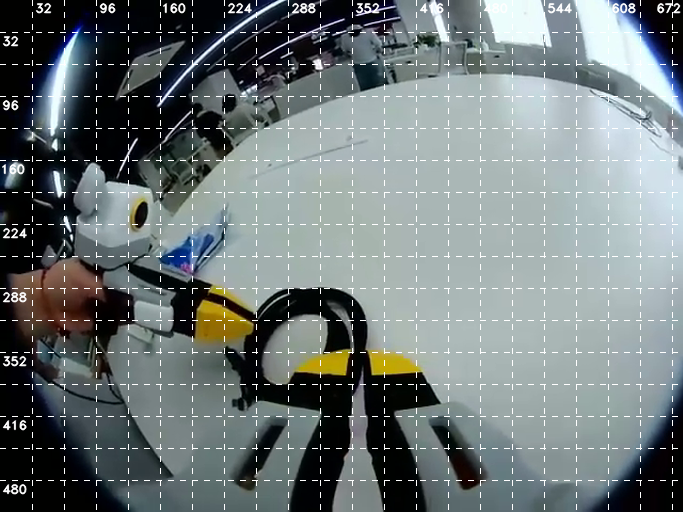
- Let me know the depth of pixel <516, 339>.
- 110 mm
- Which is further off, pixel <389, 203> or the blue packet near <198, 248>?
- The blue packet near <198, 248>
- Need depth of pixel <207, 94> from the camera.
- 3501 mm
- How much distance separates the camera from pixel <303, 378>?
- 72 mm
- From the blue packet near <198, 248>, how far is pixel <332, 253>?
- 239 mm
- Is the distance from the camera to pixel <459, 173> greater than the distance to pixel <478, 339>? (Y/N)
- Y
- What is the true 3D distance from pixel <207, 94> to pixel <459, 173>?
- 5954 mm
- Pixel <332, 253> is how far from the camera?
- 220 mm
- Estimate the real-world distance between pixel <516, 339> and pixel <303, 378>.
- 132 mm
